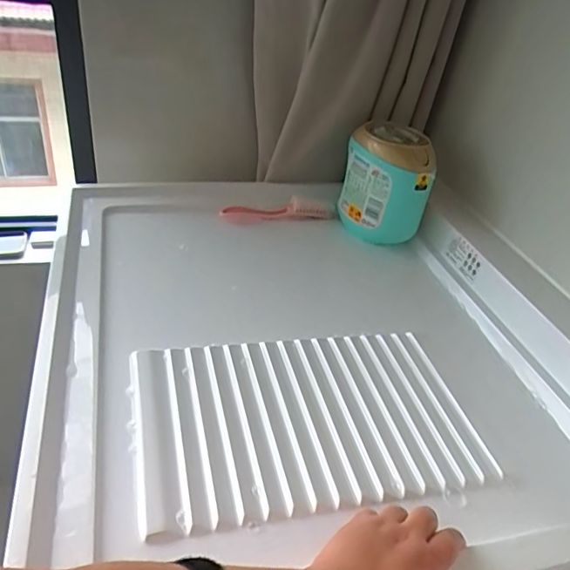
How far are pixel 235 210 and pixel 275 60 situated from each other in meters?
0.262

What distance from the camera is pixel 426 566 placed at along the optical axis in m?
0.377

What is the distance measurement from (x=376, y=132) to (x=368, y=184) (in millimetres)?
84

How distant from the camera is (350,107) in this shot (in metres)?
0.858

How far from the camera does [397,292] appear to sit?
87.8cm

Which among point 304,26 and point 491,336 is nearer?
point 491,336

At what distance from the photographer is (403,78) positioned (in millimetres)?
857

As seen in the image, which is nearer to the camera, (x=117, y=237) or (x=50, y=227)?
(x=117, y=237)

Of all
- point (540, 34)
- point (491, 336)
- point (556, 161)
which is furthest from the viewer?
point (556, 161)

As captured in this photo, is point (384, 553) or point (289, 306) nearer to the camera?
point (384, 553)

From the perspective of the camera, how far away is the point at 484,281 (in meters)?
0.739

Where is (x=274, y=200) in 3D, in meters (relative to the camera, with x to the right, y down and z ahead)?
(-0.017, -0.145, 0.898)

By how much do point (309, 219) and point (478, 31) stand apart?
1.329 ft

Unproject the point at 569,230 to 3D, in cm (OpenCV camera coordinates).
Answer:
(63.7, -12.2, 116.4)

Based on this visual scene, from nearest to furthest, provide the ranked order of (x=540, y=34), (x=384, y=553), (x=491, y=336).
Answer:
(x=384, y=553)
(x=491, y=336)
(x=540, y=34)

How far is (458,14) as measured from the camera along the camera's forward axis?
2.640 ft

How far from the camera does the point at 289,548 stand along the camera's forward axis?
0.434m

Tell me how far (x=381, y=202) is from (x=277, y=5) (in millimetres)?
339

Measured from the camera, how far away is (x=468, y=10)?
80.6cm

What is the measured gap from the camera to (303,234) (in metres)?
0.905

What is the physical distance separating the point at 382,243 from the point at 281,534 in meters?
0.522

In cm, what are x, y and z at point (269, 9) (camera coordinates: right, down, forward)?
(-2.3, -41.8, 78.8)

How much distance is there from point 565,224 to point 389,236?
0.558 metres
